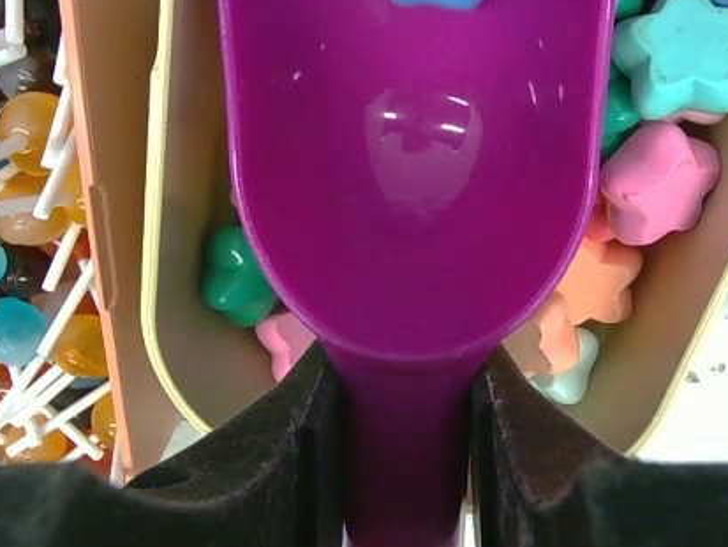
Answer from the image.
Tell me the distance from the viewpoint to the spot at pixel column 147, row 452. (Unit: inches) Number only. 6.2
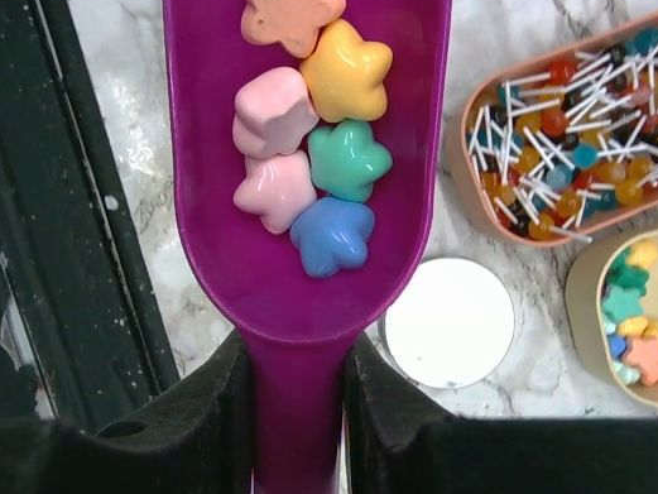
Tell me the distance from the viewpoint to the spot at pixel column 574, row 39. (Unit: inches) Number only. 12.6
